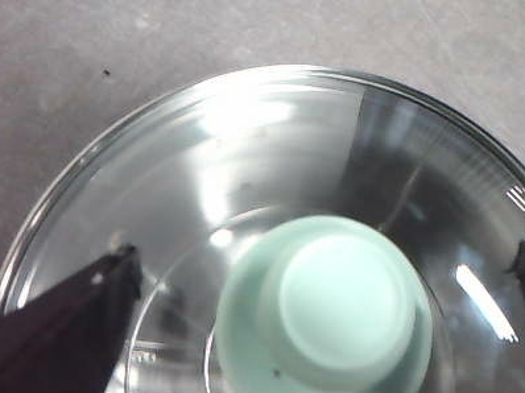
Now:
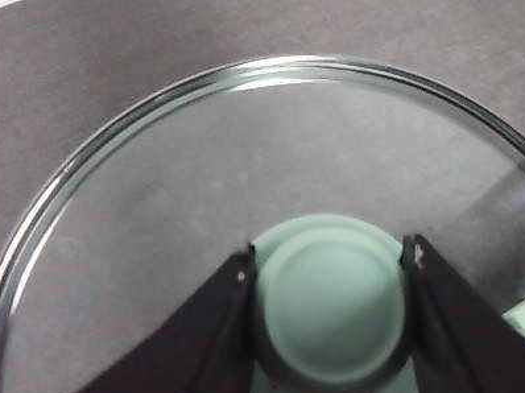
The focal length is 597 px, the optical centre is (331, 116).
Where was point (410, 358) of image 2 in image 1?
on the gripper
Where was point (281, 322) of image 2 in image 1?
moved
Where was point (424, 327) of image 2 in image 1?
on the gripper
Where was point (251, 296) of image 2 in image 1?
on the gripper
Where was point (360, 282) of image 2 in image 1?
moved
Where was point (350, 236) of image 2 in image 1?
moved
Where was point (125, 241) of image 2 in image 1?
out of view
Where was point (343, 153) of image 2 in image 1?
out of view
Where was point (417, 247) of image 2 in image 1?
on the gripper
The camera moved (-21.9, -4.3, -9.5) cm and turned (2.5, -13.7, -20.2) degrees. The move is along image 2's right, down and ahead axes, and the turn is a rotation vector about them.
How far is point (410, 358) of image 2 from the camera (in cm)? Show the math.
In image 1: it moves with the camera, so can't triangulate
Estimated depth ≈ 10.8 cm
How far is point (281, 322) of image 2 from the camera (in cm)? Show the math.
In image 1: it moved, so can't triangulate
Estimated depth ≈ 10.0 cm
